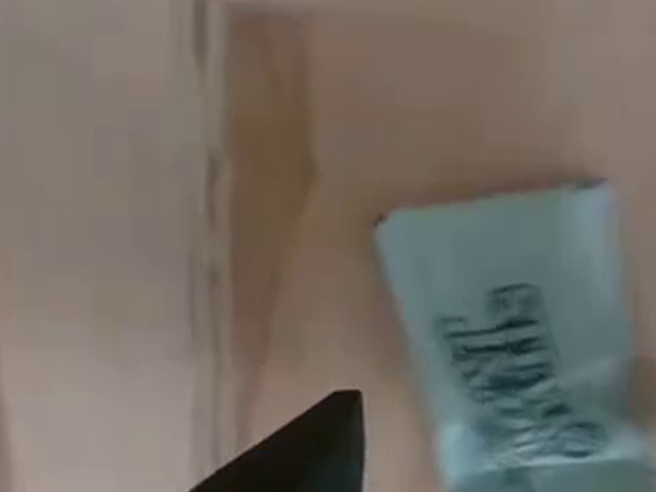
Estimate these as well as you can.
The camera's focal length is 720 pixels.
<question>What is the distance between the camera and the spot at pixel (34, 201)?
(1) 271 mm
(2) 139 mm
(3) 71 mm</question>
<answer>2</answer>
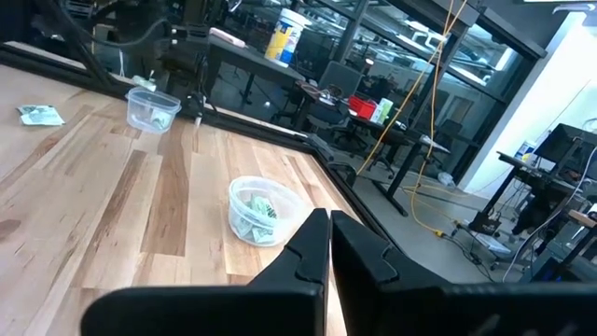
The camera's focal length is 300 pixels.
<question>What is the distance between the camera and the spot at pixel (570, 95)?
(1) 4203 mm
(2) 7987 mm
(3) 28842 mm
(4) 15178 mm</question>
<answer>1</answer>
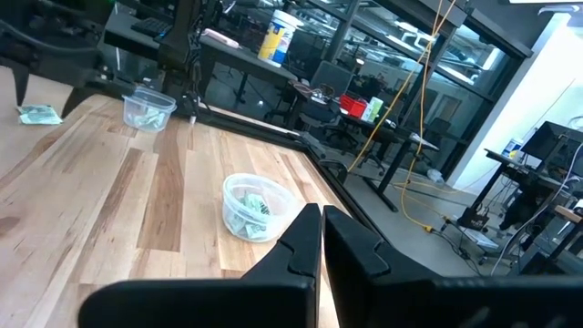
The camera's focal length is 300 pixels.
<question>What is the distance between the camera and the spot at pixel (495, 80)?
(1) 4412 mm
(2) 2321 mm
(3) 8388 mm</question>
<answer>1</answer>
